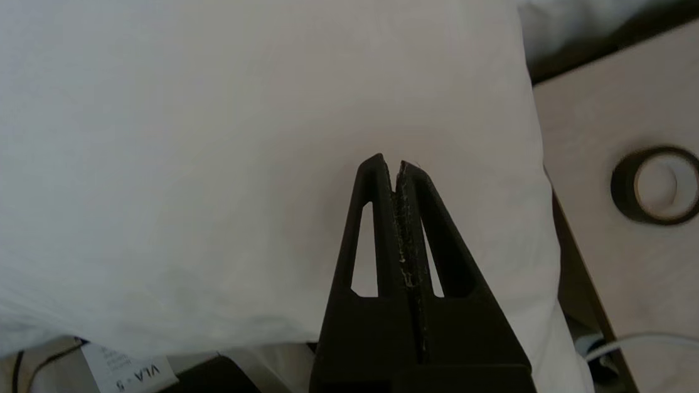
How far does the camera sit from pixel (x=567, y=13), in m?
0.284

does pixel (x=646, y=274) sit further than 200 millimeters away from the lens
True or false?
true

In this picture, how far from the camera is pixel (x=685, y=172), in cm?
27.5

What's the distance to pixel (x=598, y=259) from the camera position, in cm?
29.1

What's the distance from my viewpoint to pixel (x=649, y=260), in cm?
28.9

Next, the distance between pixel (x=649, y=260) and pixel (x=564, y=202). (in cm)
7.5

